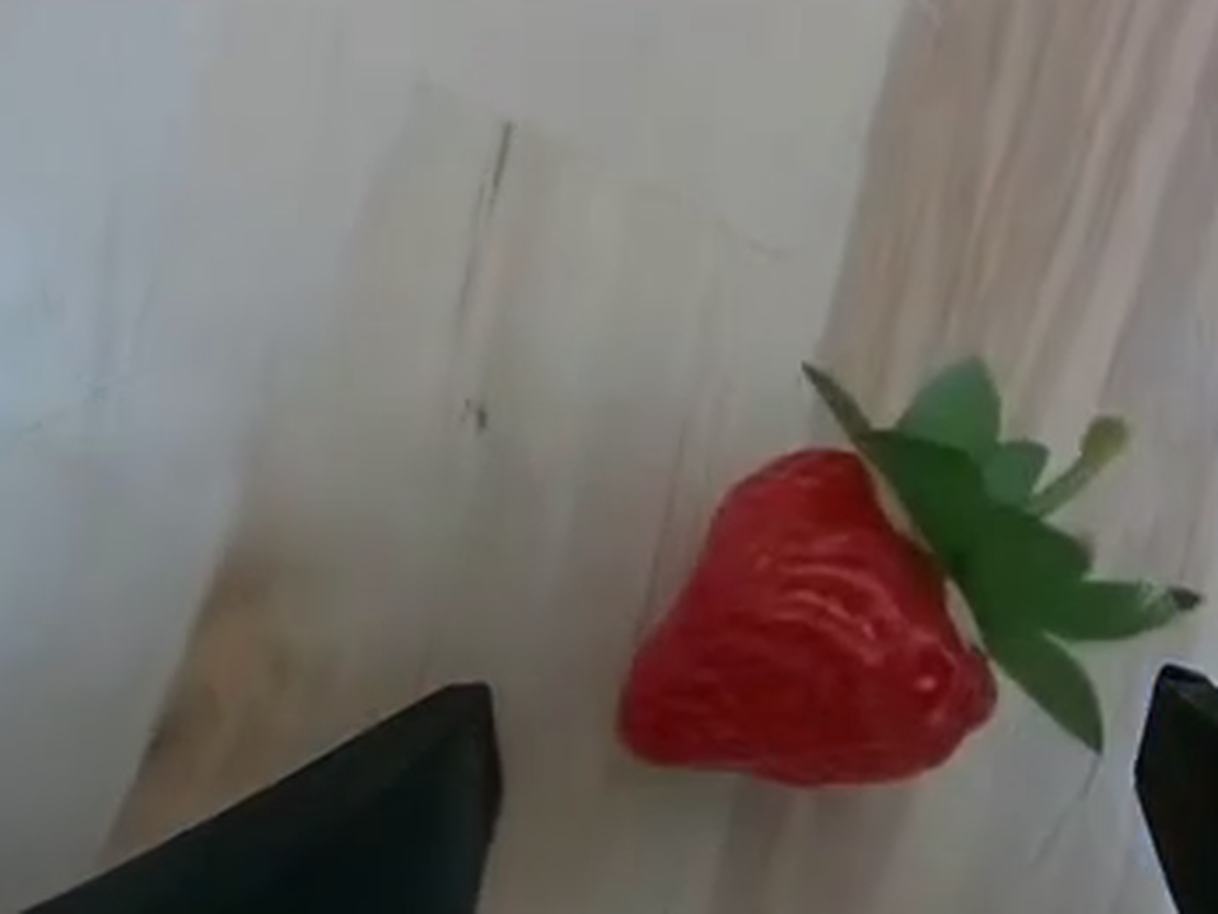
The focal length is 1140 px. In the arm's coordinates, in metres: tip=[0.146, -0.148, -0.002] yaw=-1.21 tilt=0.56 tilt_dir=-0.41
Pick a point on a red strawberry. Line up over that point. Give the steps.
Red strawberry: pixel (813, 625)
Going straight down, the gripper lands at: (792, 727)
Error right in the image ≈ 0.000 m
Error up in the image ≈ 0.009 m
Image right, in the arm's axes = (cos(yaw), sin(yaw)) = (cos(-1.21), sin(-1.21)) = (0.353, -0.936)
Image up, in the arm's axes = (-sin(yaw), cos(yaw)) = (0.936, 0.353)
Move = error right × image right + error up × image up = 0.000 × (0.353, -0.936) + 0.009 × (0.936, 0.353) = (0.008, 0.003) m
Target = tip + move = (0.146, -0.148) + (0.008, 0.003) = (0.154, -0.145) m
Distance to move = √(0.008² + 0.003²) = 0.009 m
Already lined up (within 0.02 m)? 0.009 < 0.02, so yes
